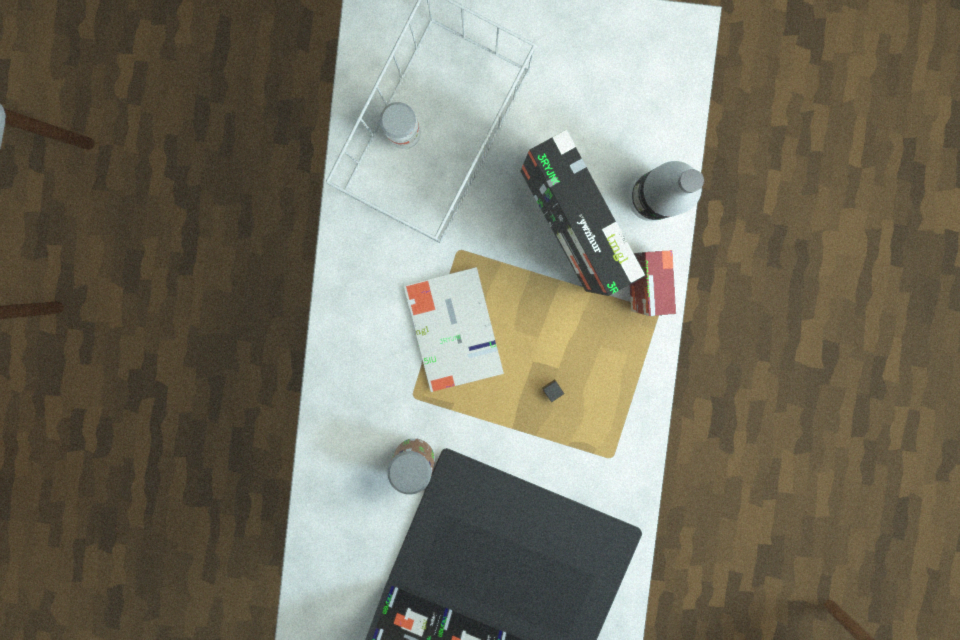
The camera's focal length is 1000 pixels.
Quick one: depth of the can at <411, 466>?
approx. 149 cm

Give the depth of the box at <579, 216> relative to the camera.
approx. 131 cm

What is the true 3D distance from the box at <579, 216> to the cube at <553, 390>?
approx. 37 cm

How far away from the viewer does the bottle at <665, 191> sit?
approx. 137 cm

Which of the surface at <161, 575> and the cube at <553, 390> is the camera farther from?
the surface at <161, 575>

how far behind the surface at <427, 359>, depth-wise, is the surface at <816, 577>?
approx. 72 cm

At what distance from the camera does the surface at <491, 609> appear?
approx. 161 cm

